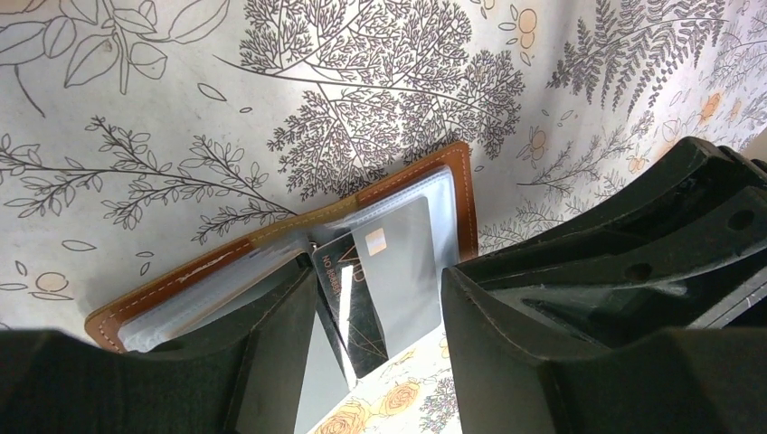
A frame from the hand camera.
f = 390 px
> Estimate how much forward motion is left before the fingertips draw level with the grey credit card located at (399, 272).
0.5 inches.
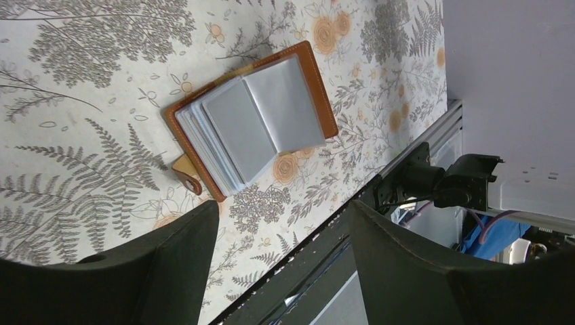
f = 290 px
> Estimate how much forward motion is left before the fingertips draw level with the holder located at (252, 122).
5.3 inches.
